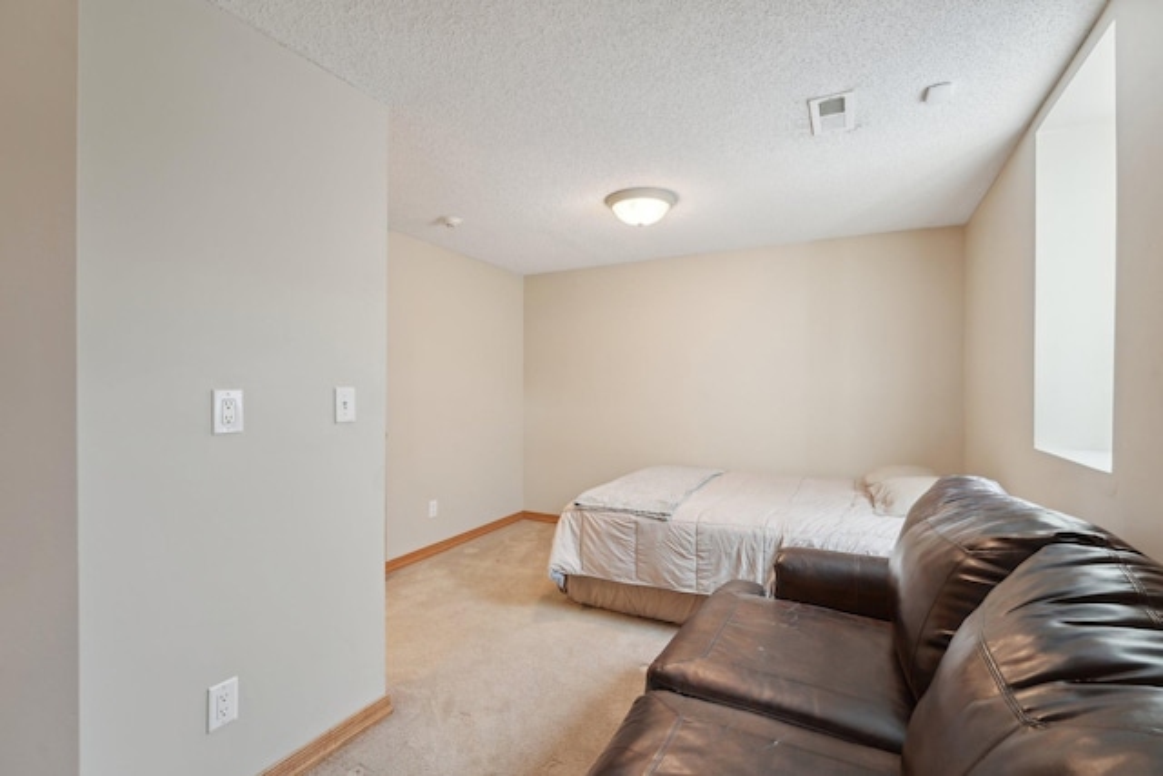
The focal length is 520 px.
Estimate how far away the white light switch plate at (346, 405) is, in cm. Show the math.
Endpoints: (345, 386), (345, 423)
Actual span ≈ 13.2 cm
Span in the image = 423 - 386 = 37 px
Distance = focal length * actual span / span in the image = 520 * 13.2 / 37 = 185.5 cm
